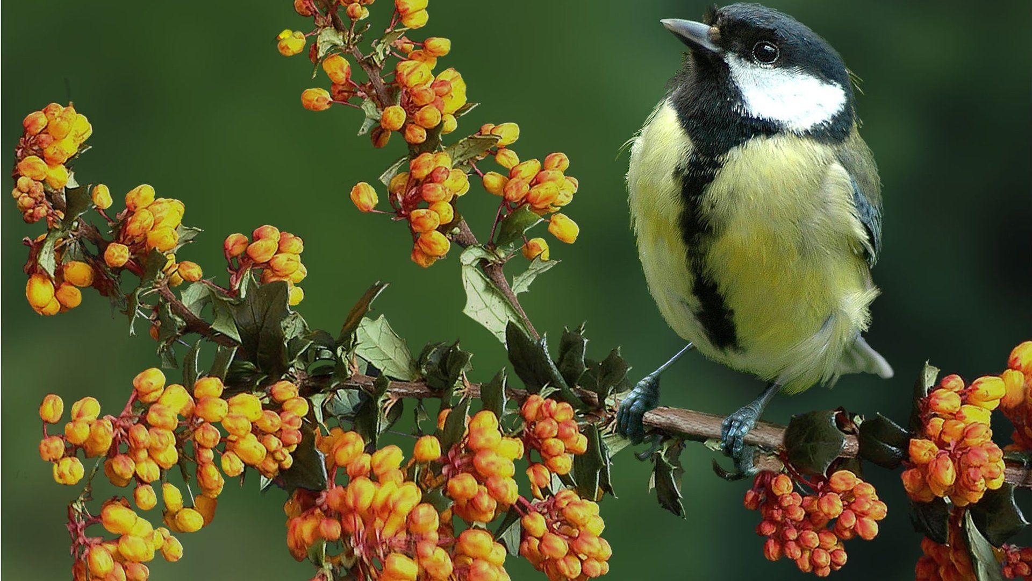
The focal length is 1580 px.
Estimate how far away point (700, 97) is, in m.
0.399
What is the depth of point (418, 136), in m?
0.312
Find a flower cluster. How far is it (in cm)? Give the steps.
Pixel: (167, 447)
Edge pixels: (58, 482), (306, 399)
Apparent span = √((306 − 58)² + (482 − 399)²) = 262 px
Actual span ≈ 4.8 cm
Depth = focal length × actual span ÷ apparent span = 1580 × 4.8 ÷ 262 = 28.9 cm
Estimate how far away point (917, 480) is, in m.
0.318
